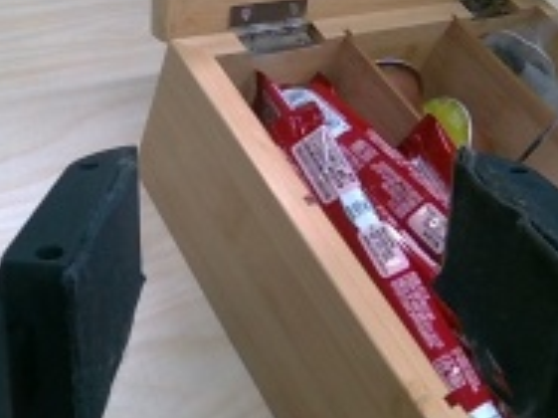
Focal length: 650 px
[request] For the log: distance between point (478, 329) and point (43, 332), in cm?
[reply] ~6.0 centimetres
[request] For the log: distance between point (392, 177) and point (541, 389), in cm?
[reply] ~15.4 centimetres
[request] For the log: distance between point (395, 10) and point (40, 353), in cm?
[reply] ~25.9 centimetres
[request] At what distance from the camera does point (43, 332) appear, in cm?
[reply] ~7.3 centimetres
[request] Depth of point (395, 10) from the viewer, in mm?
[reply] ~295 millimetres
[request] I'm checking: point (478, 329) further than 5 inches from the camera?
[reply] No
